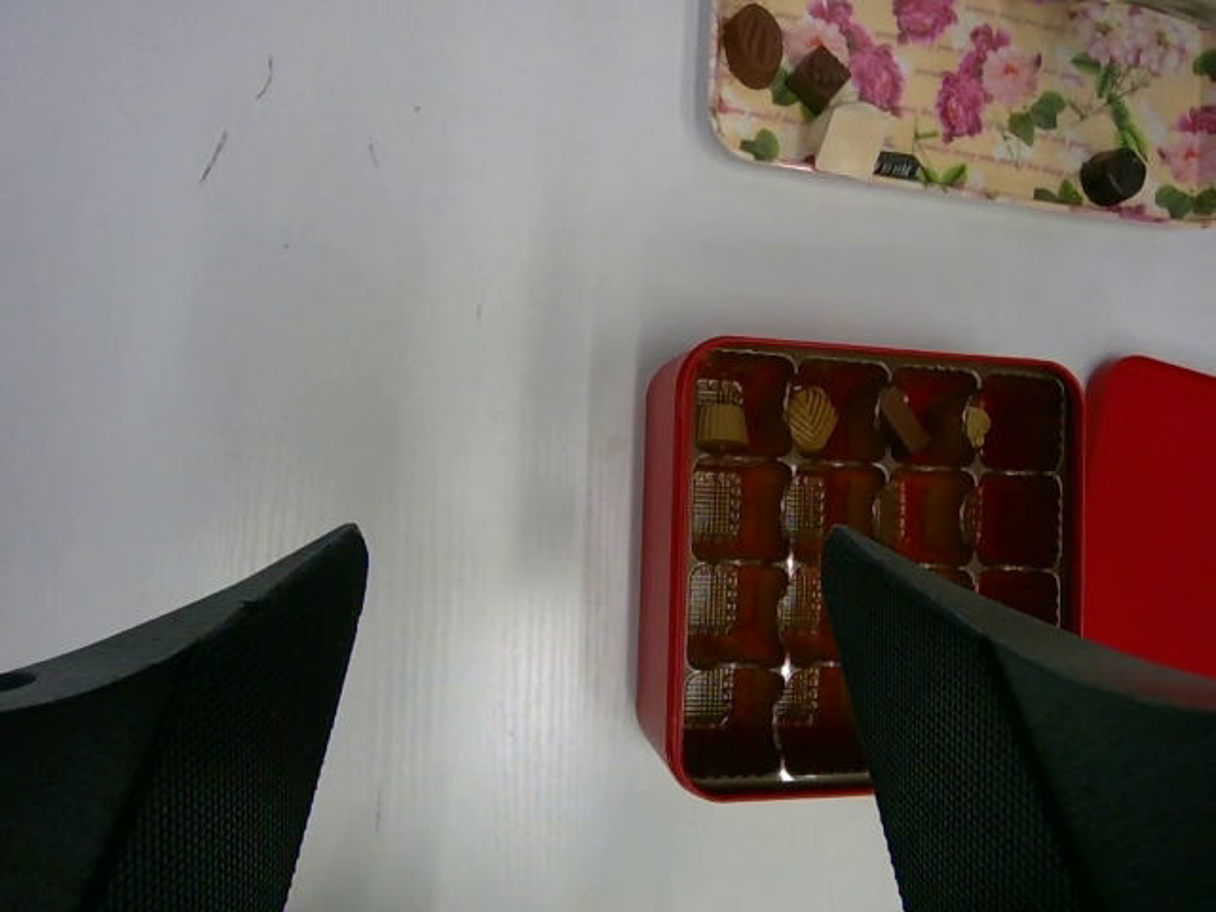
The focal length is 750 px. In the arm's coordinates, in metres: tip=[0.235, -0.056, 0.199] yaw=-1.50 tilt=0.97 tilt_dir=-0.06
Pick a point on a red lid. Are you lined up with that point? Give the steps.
Red lid: pixel (1150, 489)
Going straight down, the gripper lands at: (521, 533)
Gap right in the picture ≈ 0.326 m
Gap up in the picture ≈ 0.022 m
Picture right, in the arm's axes = (cos(yaw), sin(yaw)) = (cos(-1.50), sin(-1.50)) = (0.071, -0.997)
Picture up, in the arm's axes = (-sin(yaw), cos(yaw)) = (0.997, 0.071)
Move = gap right × picture right + gap up × picture up = 0.326 × (0.071, -0.997) + 0.022 × (0.997, 0.071) = (0.045, -0.323) m
Target = tip + move = (0.235, -0.056) + (0.045, -0.323) = (0.280, -0.379) m
Length of the move = √(0.045² + (-0.323)²) = 0.326 m
Lined up (within 0.02 m)? 0.326 ≥ 0.02, so no
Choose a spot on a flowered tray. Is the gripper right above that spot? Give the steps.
Flowered tray: pixel (1007, 90)
Going straight down, the gripper lands at: (521, 533)
Gap right in the picture ≈ 0.245 m
Gap up in the picture ≈ 0.225 m
Picture right, in the arm's axes = (cos(yaw), sin(yaw)) = (cos(-1.50), sin(-1.50)) = (0.071, -0.997)
Picture up, in the arm's axes = (-sin(yaw), cos(yaw)) = (0.997, 0.071)
Move = gap right × picture right + gap up × picture up = 0.245 × (0.071, -0.997) + 0.225 × (0.997, 0.071) = (0.242, -0.228) m
Target = tip + move = (0.235, -0.056) + (0.242, -0.228) = (0.477, -0.284) m
Length of the move = √(0.242² + (-0.228)²) = 0.332 m
Lined up (within 0.02 m)? 0.332 ≥ 0.02, so no
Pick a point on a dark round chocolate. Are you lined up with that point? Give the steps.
Dark round chocolate: pixel (753, 33)
Going straight down, the gripper lands at: (521, 533)
Gap right in the picture ≈ 0.103 m
Gap up in the picture ≈ 0.232 m
Picture right, in the arm's axes = (cos(yaw), sin(yaw)) = (cos(-1.50), sin(-1.50)) = (0.071, -0.997)
Picture up, in the arm's axes = (-sin(yaw), cos(yaw)) = (0.997, 0.071)
Move = gap right × picture right + gap up × picture up = 0.103 × (0.071, -0.997) + 0.232 × (0.997, 0.071) = (0.239, -0.086) m
Target = tip + move = (0.235, -0.056) + (0.239, -0.086) = (0.474, -0.142) m
Length of the move = √(0.239² + (-0.086)²) = 0.254 m
Lined up (within 0.02 m)? 0.254 ≥ 0.02, so no
